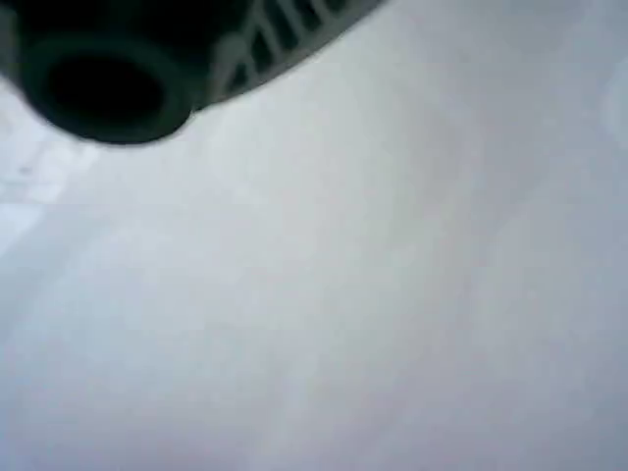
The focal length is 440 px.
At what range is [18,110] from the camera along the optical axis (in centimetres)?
21.1

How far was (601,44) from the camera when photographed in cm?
20.1

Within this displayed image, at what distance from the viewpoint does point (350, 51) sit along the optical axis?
202 millimetres

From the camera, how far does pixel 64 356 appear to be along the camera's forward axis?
10.02 inches

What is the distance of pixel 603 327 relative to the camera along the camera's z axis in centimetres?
24.7

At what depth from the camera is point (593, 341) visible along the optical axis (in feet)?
0.820

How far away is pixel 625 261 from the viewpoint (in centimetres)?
23.4

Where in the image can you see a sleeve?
(97, 93)
